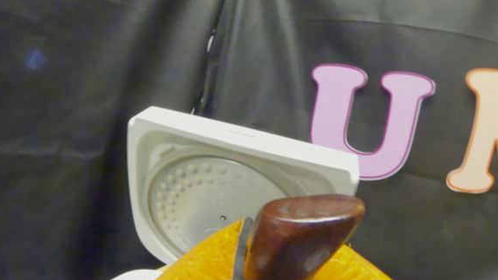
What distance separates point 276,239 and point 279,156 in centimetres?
13.2

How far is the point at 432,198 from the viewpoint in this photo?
0.524 meters

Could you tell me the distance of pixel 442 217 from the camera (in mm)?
509

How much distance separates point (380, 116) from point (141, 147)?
1.792ft

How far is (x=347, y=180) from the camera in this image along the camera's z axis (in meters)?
0.198

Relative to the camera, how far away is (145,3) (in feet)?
2.215

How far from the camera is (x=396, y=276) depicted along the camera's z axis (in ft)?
1.832

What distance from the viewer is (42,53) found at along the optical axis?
52.7 cm

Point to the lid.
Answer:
(204, 189)

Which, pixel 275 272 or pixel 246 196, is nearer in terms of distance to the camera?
pixel 275 272

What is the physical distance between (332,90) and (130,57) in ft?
1.846

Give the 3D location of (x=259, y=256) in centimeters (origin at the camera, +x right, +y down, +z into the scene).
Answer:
(0.2, 4.1, 8.0)

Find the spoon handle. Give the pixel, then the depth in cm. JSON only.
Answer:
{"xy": [295, 231], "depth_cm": 7.1}

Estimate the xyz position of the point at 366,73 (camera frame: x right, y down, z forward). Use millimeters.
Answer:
(287, -181, 618)

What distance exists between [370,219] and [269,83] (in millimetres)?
485

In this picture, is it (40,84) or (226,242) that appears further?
(40,84)

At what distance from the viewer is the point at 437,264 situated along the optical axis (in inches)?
19.83

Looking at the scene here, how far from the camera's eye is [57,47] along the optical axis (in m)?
0.562

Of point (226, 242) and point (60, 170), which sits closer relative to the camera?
point (226, 242)
